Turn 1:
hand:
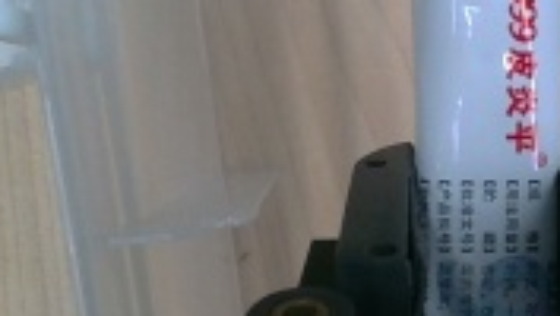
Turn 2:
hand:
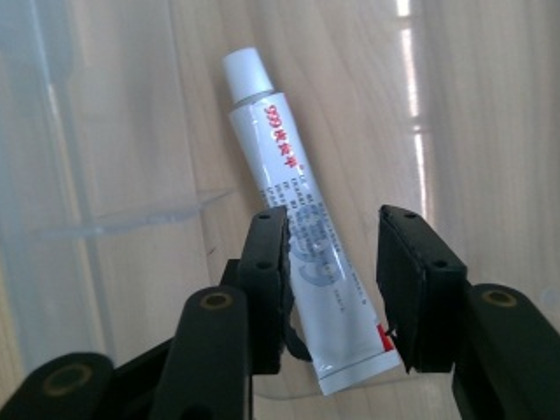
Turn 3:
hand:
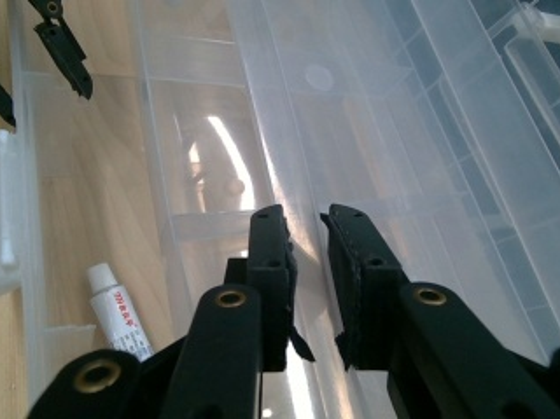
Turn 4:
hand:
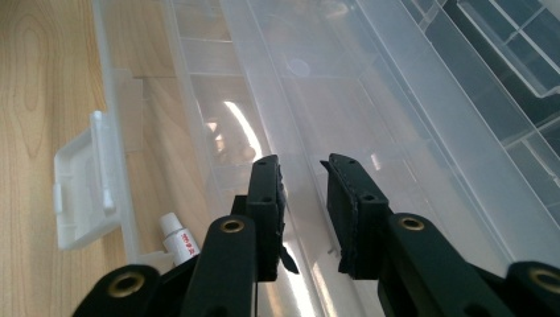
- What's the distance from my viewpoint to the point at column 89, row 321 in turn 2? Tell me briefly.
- It's about 6.2in away.
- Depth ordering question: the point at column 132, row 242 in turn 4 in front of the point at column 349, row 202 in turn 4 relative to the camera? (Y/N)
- N
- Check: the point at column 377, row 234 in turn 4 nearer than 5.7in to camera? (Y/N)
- Y
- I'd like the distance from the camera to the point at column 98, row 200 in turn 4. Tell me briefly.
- The depth is 6.4in.
